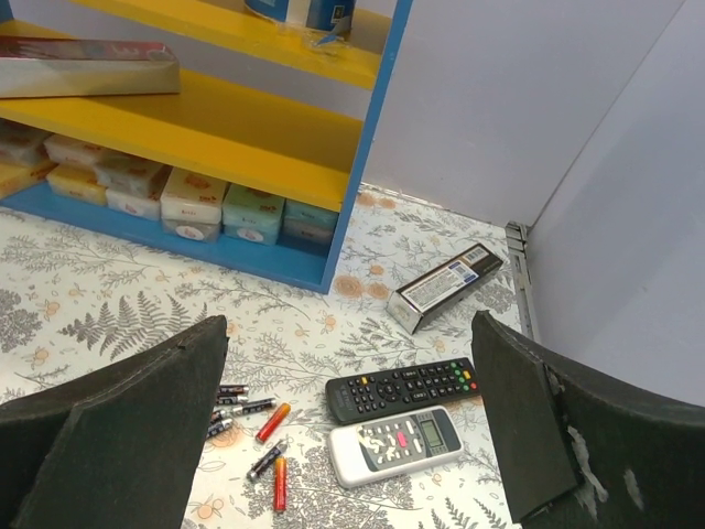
Figure out whether pixel (292, 420) or pixel (538, 488) is nearer the camera. Format: JSON Answer: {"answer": "pixel (538, 488)"}
What is the distance between the camera and pixel (454, 18), in inches? Format: JSON Answer: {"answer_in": 22.9}
what depth is pixel (194, 446) at
Answer in inches. Format: JSON Answer: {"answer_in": 4.6}
Let me know the depth of pixel (638, 500). Answer in inches. Format: JSON Answer: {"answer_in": 2.5}
Any idea how far pixel (292, 420) is from pixel (194, 446), in inches? Format: JSON Answer: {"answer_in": 12.8}
How far away from the viewer does pixel (194, 126) sit, in inches? Format: JSON Answer: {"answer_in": 19.2}
How much distance lies between pixel (538, 488) and pixel (638, 500), point to point, in inches? Format: JSON Answer: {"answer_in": 1.4}
